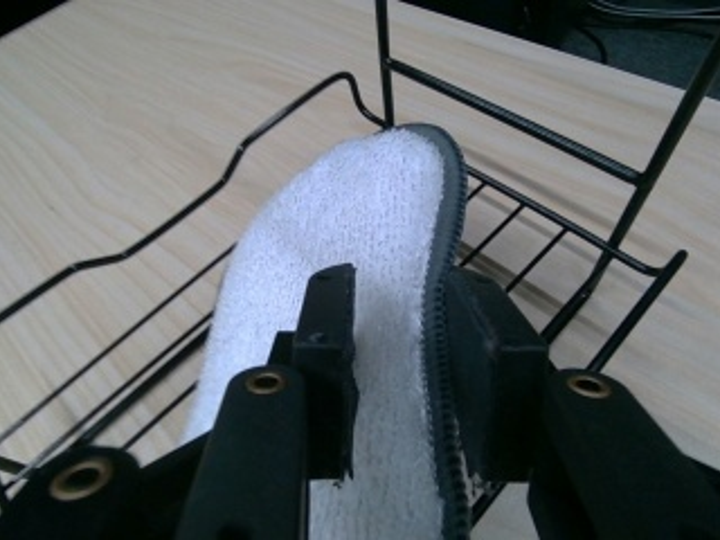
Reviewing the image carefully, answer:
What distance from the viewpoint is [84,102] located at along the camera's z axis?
1.038 ft

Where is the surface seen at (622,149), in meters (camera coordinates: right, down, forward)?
(0.125, -0.057, 0.234)

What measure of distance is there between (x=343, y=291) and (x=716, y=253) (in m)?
0.182

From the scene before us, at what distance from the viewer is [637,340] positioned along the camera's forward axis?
0.595 feet

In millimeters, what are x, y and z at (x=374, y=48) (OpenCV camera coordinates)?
(9, -140, 307)

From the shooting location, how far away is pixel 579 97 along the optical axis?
0.843ft

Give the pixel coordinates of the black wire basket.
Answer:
(77, 275)

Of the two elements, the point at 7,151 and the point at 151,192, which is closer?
the point at 151,192

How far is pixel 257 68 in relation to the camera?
310 mm

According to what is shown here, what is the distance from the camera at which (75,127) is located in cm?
30.2

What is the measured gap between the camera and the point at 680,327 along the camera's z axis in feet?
0.596

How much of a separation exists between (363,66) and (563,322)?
7.77 inches

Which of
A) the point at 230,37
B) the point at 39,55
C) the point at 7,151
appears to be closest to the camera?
the point at 7,151

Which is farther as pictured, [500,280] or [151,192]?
[151,192]

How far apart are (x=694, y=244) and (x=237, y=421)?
0.209 m

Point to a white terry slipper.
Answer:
(347, 237)

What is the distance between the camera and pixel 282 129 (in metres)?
0.274

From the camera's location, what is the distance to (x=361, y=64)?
30.0 cm

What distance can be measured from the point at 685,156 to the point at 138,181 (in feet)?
0.900
